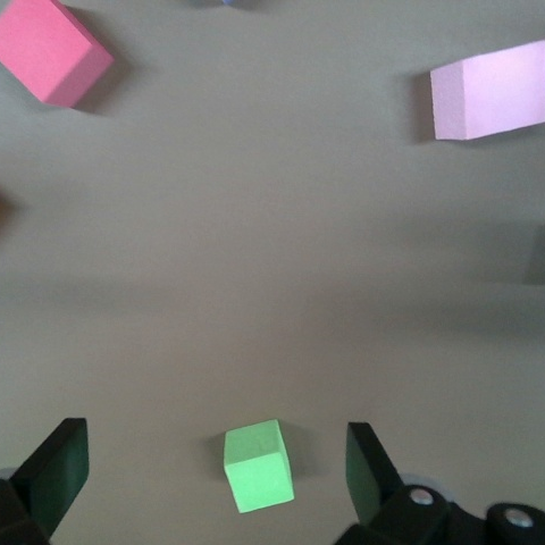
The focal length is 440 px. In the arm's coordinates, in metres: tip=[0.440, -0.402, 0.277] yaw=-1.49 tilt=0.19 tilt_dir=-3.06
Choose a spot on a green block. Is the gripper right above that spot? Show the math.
Green block: pixel (260, 466)
Spot straight below the gripper: (234, 260)
Error right in the image ≈ 0.022 m
Error up in the image ≈ -0.198 m
Image right, in the arm's axes = (cos(yaw), sin(yaw)) = (cos(-1.49), sin(-1.49)) = (0.081, -0.997)
Image up, in the arm's axes = (-sin(yaw), cos(yaw)) = (0.997, 0.081)
Move = error right · image right + error up · image up = 0.022 · (0.081, -0.997) + (-0.198) · (0.997, 0.081) = (-0.196, -0.038) m
Target = tip + move = (0.440, -0.402) + (-0.196, -0.038) = (0.244, -0.440) m
Length of the move = √((-0.196)² + (-0.038)²) = 0.200 m
Lined up (within 0.02 m)? 0.200 ≥ 0.02, so no
